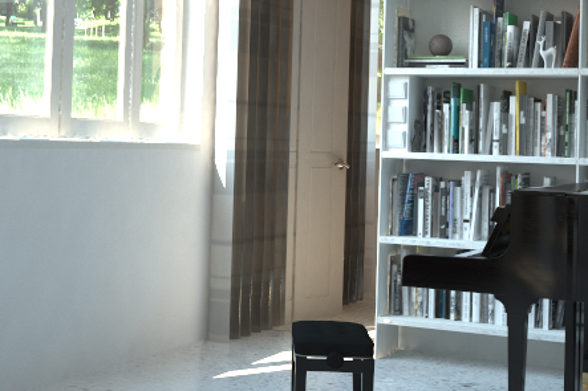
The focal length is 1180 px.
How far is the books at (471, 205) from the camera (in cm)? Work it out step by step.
Edge pixels: (472, 172), (465, 240)
True size: about 30.0 cm
Apparent size = sqrt((472 - 465)^2 + (240 - 172)^2) = 68 px
Distance from the camera = focal length * true size / apparent size = 1180 * 30.0 / 68 = 520.6 cm
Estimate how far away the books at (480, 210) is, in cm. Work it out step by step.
Edge pixels: (480, 170), (478, 241)
True size: about 31.4 cm
Apparent size = sqrt((480 - 478)^2 + (241 - 170)^2) = 71 px
Distance from the camera = focal length * true size / apparent size = 1180 * 31.4 / 71 = 521.9 cm
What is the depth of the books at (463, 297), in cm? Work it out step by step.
Edge pixels: (463, 252), (463, 321)
True size: about 30.7 cm
Apparent size = 321 - 252 = 69 px
Distance from the camera = focal length * true size / apparent size = 1180 * 30.7 / 69 = 525.0 cm
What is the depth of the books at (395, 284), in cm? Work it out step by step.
Edge pixels: (394, 254), (394, 315)
True size: about 27.8 cm
Apparent size = 315 - 254 = 61 px
Distance from the camera = focal length * true size / apparent size = 1180 * 27.8 / 61 = 537.8 cm
